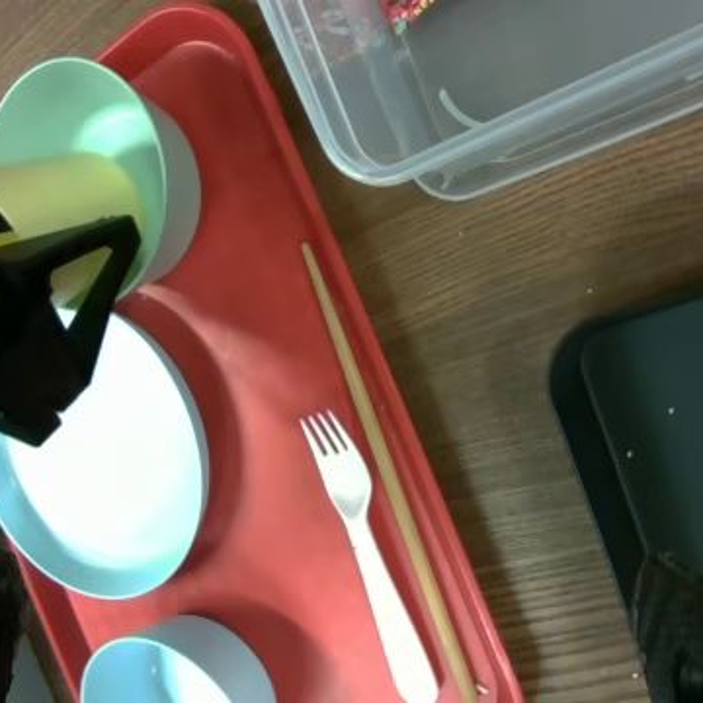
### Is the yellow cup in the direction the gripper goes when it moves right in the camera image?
no

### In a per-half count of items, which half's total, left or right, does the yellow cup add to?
left

